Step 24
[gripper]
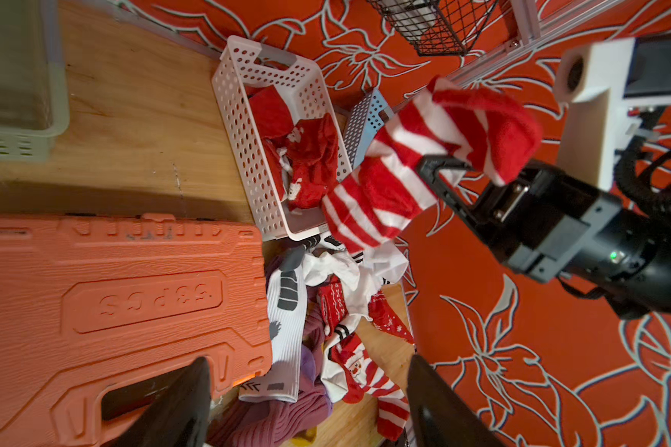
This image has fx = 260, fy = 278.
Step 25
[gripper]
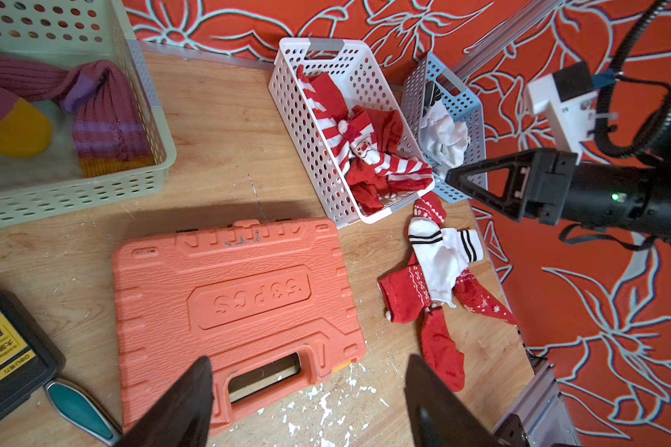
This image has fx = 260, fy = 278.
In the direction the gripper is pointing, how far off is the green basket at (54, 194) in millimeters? roughly 155 millimetres
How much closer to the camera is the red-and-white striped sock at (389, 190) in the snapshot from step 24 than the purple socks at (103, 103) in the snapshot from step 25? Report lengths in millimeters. 58 millimetres
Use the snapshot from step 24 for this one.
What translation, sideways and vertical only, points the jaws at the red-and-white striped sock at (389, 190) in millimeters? right: 72 millimetres, up: 10 millimetres
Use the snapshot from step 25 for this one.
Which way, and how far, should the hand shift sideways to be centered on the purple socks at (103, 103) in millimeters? left: 225 millimetres
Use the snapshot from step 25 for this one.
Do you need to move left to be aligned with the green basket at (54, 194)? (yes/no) yes
